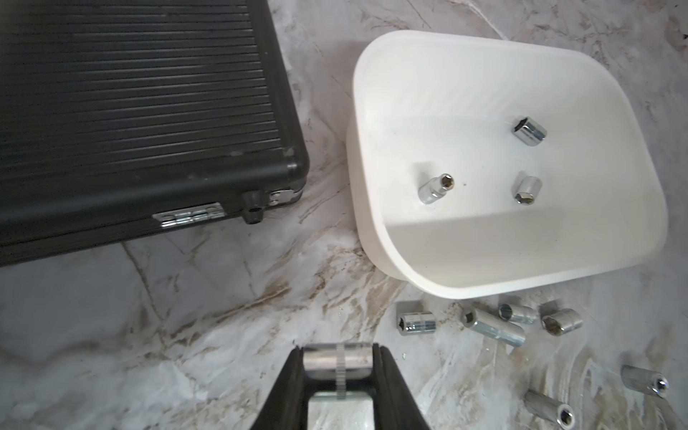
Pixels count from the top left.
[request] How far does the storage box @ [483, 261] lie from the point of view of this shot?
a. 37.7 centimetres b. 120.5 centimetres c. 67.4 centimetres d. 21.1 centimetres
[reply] d
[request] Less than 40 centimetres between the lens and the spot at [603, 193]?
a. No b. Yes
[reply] b
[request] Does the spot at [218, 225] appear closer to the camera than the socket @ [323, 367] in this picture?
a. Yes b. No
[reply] b
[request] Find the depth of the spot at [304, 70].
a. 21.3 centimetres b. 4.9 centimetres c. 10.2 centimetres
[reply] a
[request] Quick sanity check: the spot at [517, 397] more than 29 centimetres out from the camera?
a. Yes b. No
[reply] b
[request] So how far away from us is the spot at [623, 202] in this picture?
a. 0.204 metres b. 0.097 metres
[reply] a
